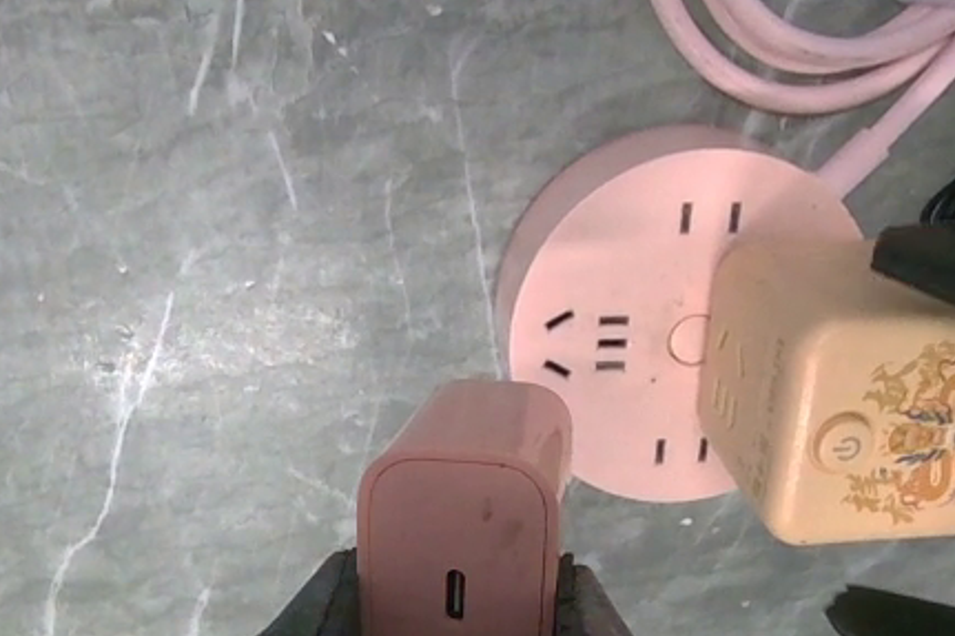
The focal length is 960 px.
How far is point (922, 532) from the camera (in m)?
0.222
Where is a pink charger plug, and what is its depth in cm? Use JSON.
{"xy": [461, 486], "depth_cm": 12.5}
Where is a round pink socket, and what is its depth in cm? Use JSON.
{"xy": [639, 216], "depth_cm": 23.7}
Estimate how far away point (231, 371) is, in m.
0.275
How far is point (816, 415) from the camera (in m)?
0.203
